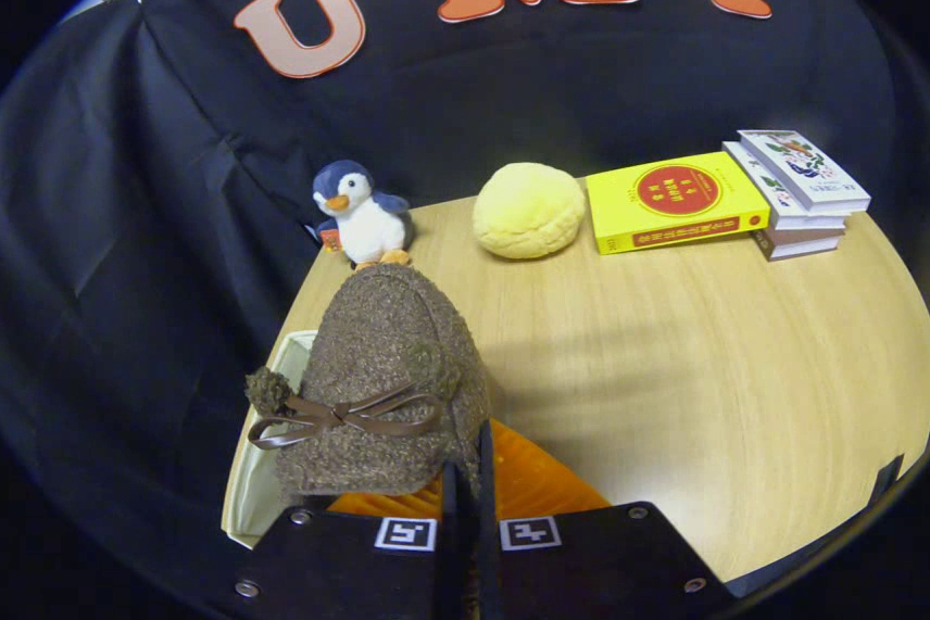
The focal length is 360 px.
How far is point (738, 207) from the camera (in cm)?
37.9
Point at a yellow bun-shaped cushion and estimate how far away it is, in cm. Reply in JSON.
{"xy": [530, 202], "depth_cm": 45.6}
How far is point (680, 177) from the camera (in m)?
0.47
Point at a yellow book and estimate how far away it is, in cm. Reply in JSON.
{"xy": [680, 199], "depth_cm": 44.0}
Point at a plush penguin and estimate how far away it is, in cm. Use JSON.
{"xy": [366, 213], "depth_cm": 55.2}
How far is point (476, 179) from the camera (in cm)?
76.8
